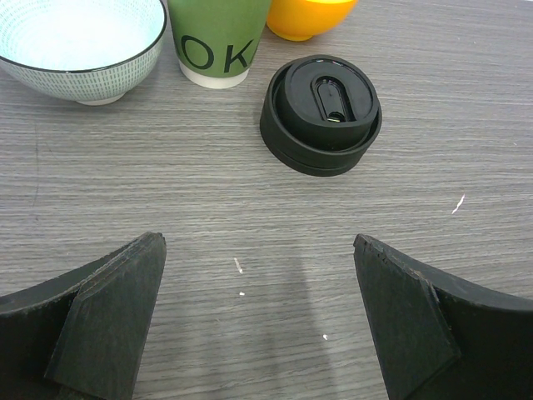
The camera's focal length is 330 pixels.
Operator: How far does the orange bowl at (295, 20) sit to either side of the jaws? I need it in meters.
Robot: 0.029 m right
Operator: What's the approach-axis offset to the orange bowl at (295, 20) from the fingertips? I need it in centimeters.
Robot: about 21.8 cm
